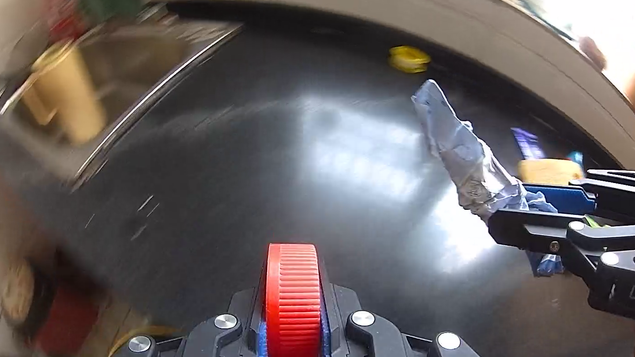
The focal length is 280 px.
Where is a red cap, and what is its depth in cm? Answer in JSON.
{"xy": [292, 269], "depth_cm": 9.7}
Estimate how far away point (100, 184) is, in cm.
26.0
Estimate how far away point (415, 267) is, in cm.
22.2
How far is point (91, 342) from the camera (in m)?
0.751
